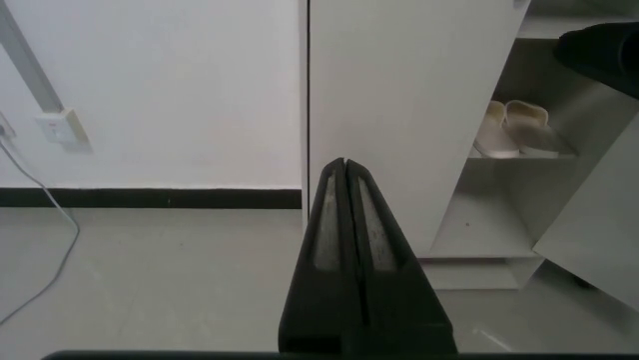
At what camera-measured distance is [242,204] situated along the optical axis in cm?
88.6

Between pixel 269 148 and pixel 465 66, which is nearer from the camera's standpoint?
pixel 465 66

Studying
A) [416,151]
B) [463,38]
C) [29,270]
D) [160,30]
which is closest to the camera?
[463,38]

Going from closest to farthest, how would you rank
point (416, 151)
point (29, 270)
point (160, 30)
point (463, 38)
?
point (463, 38) → point (416, 151) → point (160, 30) → point (29, 270)

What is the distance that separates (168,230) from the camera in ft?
2.77

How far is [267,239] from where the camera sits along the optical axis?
831 millimetres

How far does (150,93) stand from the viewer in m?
0.69

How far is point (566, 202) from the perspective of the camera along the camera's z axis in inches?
22.62

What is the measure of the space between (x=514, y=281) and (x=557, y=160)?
0.972ft

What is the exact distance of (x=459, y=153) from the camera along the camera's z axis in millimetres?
473

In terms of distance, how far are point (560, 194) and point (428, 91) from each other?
0.38 metres

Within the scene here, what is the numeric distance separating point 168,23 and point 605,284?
0.91m

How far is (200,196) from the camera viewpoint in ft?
2.84

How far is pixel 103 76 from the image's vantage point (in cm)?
66.2

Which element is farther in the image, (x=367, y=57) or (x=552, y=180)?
(x=552, y=180)

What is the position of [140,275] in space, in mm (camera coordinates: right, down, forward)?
(-406, 211, 754)

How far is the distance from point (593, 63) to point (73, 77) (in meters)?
0.84

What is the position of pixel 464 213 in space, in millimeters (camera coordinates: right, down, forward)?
(324, 67, 726)

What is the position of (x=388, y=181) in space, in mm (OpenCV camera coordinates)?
(108, -3, 502)

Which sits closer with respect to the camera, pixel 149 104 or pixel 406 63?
pixel 406 63

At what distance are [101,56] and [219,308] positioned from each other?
0.55 metres

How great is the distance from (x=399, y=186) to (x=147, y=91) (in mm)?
546

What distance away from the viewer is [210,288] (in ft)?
2.40
